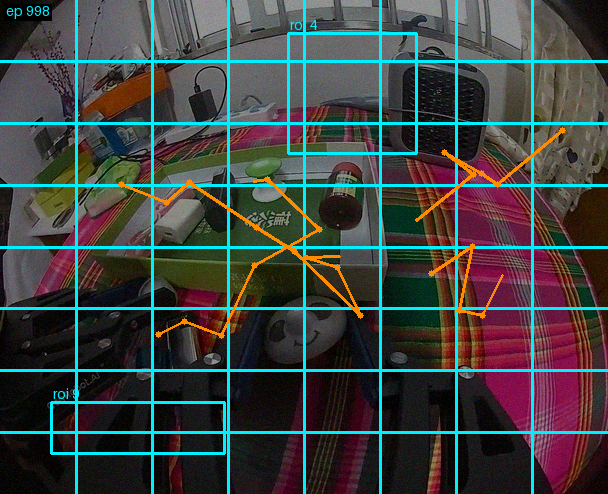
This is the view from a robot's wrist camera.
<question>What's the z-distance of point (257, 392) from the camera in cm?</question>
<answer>10.8 cm</answer>
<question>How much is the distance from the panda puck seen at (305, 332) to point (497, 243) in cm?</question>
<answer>17.5 cm</answer>
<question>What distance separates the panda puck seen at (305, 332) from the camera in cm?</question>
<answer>10.5 cm</answer>
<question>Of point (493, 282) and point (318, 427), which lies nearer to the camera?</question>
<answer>Point (318, 427)</answer>
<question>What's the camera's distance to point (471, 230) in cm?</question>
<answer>15.9 cm</answer>
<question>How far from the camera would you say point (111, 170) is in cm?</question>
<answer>27.1 cm</answer>
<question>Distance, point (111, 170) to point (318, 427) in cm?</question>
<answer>43.3 cm</answer>
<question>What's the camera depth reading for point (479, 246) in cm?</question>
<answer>14.8 cm</answer>
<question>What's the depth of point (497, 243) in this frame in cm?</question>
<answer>14.7 cm</answer>
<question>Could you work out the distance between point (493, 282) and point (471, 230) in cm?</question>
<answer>5.2 cm</answer>
